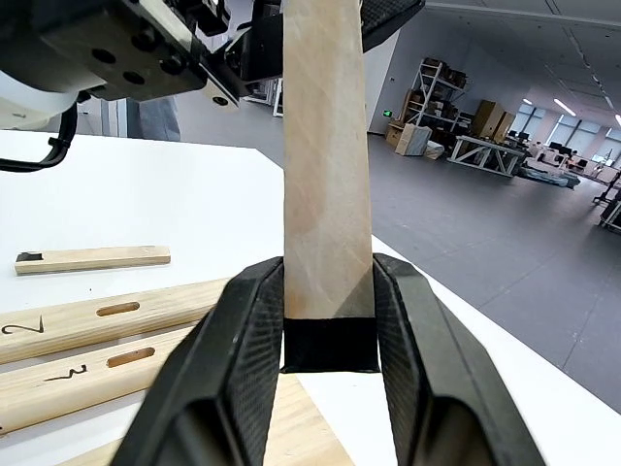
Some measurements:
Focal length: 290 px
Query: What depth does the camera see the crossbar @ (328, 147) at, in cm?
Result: 10.1 centimeters
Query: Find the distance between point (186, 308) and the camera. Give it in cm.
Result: 29.7 centimeters
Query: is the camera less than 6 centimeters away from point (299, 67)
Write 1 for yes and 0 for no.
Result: 0
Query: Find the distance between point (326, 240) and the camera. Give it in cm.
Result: 9.6 centimeters
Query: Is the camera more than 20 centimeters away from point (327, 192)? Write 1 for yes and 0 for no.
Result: 0
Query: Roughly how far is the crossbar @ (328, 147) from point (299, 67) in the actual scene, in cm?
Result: 3.1 centimeters
